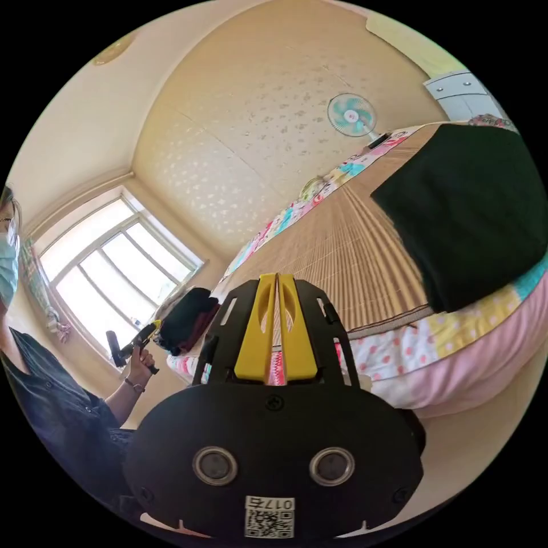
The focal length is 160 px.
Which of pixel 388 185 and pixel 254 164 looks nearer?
pixel 388 185

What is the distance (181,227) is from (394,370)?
3466mm

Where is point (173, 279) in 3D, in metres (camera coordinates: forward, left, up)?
(2.555, 1.829, 0.002)

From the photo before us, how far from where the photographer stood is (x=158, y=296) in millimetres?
2272

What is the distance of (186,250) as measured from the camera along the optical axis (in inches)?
108.78

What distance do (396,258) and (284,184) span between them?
209.1 cm

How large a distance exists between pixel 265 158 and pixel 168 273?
247.5 centimetres

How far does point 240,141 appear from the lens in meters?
1.634

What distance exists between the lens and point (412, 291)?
0.642ft

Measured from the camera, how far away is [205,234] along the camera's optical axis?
286.3 cm

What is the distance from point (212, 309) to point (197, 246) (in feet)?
7.275

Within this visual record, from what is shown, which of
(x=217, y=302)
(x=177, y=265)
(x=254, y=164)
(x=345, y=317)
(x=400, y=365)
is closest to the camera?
(x=400, y=365)

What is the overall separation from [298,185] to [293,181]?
9.3 centimetres

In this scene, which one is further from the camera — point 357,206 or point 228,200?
point 228,200

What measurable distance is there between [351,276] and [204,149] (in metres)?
2.689

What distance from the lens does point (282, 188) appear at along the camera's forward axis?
197.8 cm

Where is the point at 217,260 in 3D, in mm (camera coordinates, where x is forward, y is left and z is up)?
(3023, 1140, 397)

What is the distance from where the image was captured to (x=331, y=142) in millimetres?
1410

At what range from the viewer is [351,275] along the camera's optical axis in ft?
1.121

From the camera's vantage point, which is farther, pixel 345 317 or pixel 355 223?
pixel 355 223

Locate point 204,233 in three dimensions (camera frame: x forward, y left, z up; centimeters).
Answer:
(285.0, 137.4, 89.9)

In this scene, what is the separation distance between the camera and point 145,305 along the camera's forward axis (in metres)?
2.059

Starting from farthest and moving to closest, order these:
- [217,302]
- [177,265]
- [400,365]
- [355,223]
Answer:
[177,265]
[217,302]
[355,223]
[400,365]
